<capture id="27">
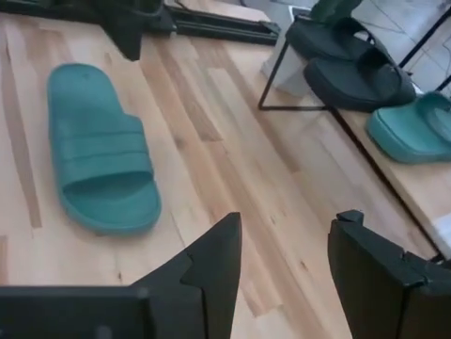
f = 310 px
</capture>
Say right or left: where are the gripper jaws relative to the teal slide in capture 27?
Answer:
Right.
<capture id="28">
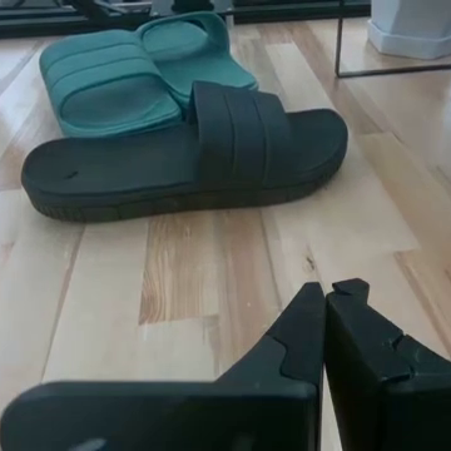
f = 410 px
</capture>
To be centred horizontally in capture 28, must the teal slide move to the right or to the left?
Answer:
Right.
